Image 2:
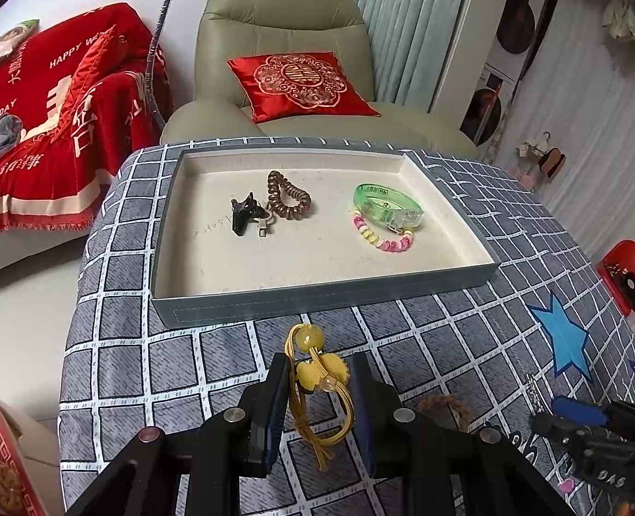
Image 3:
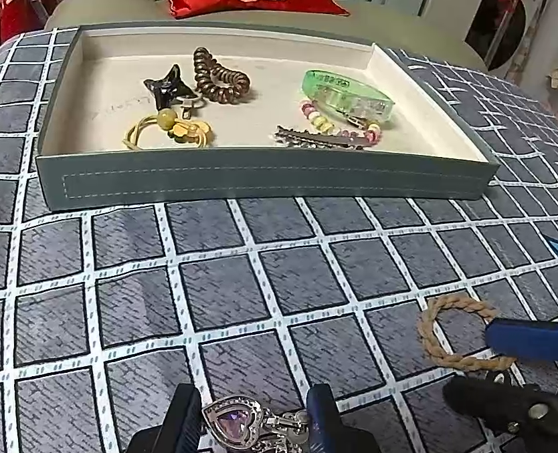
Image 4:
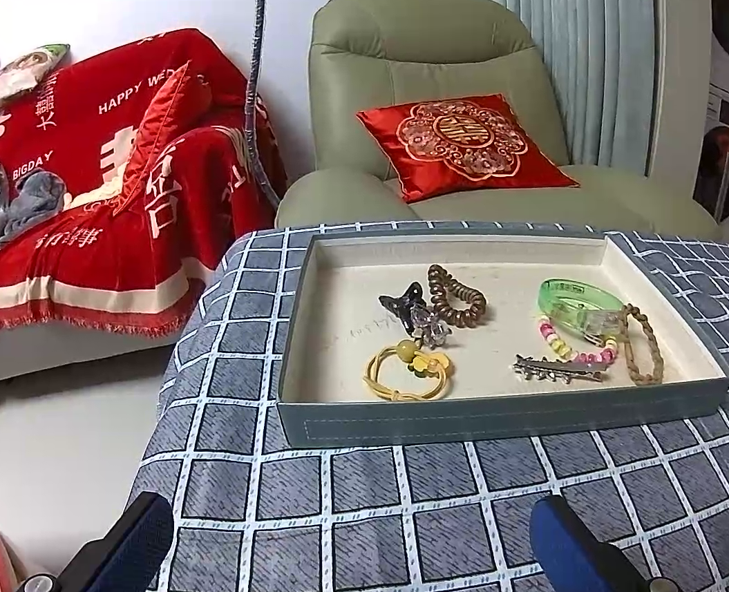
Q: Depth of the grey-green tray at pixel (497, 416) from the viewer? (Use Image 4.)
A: 207 mm
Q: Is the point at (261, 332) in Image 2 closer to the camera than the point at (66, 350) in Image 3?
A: no
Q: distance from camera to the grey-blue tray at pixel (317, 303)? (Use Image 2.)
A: 195 mm
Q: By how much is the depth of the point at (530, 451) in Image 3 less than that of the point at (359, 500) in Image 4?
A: 82 mm
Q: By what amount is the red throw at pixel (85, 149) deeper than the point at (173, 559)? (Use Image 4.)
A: 1030 mm
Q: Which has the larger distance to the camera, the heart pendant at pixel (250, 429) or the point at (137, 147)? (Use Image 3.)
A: the point at (137, 147)
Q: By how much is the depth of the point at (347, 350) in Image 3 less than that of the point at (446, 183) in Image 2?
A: 233 mm
